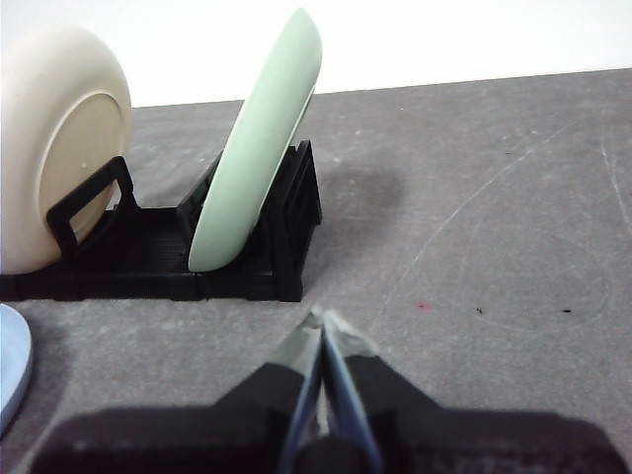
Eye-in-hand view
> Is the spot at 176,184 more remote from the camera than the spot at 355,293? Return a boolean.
True
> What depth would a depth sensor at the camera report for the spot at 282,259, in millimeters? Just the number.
305
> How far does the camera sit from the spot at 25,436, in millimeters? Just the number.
254
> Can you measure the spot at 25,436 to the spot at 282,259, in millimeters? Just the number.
181
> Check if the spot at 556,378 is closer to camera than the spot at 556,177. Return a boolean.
True
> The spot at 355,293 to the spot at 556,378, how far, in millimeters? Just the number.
134
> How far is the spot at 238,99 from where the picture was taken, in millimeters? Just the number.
771
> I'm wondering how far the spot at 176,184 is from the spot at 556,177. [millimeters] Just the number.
400
